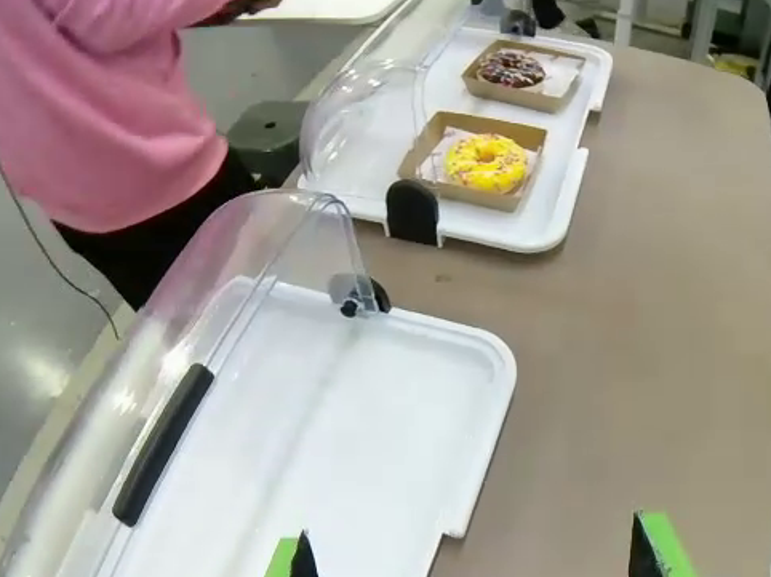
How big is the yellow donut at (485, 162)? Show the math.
Real span ≈ 8.8 cm
Opposite edges: (447, 156), (525, 167)
Apparent span = √((525 - 447)² + (167 - 156)²) = 79 px
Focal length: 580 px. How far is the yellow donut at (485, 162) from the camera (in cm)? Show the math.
Depth = focal length · real span / apparent span = 580 · 8.8 / 79 = 64.6 cm
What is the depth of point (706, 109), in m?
0.737
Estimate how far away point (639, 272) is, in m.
0.573
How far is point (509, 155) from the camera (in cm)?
62.0
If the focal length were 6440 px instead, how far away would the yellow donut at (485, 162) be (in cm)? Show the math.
Depth = focal length · real span / apparent span = 6440 · 8.8 / 79 = 717.4 cm
